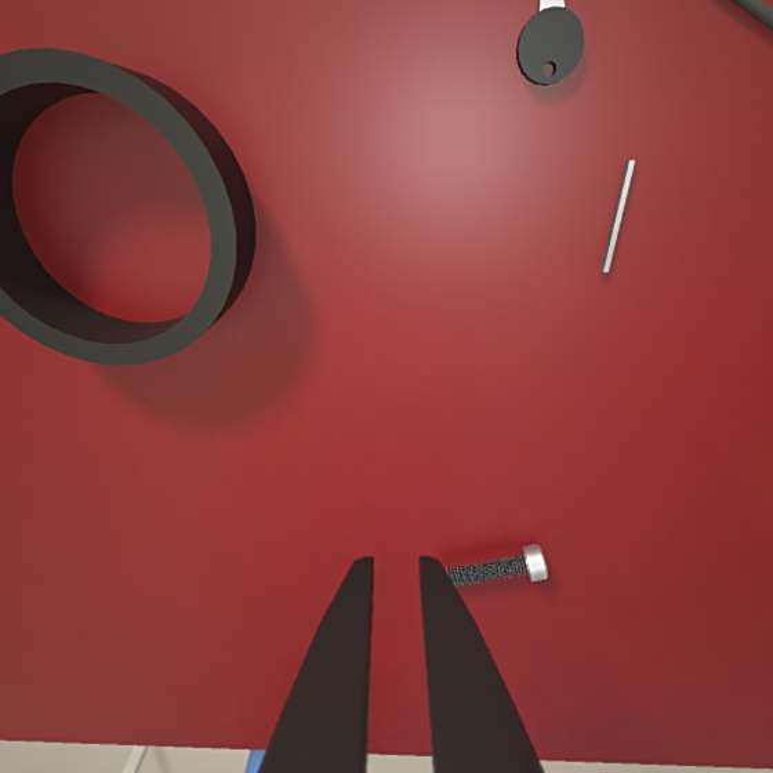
Prompt: how far ahead along the gripper direction is the driver bit
(in m) Tell me briefly.
Response: Approx. 0.103 m.

Prompt: Is the fingertip distance to the point at 645,106 shorter than 0.2 m?
Response: yes

Prompt: Which direction and how far sideways to align the fingertips with the roll of tape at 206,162 in m? Tell me briefly.
Response: 0.054 m left, roughly.

Prompt: In which lateral direction, left or right, does the bolt sit relative to the gripper? Answer in a sentence.
Response: For the bolt, it's right.

Prompt: how far to strafe and how far to raise or lower to aim at the driver bit
(in m) Tell me briefly.
Response: Just 0.076 m right and 0.056 m up.

Prompt: Would you say the end effector should go up or down, in its camera view, to point directly at the bolt? Tell me briefly.
Response: Should be down.

Prompt: Should the jaws be shifted right to match up with the point at 574,285?
Response: yes

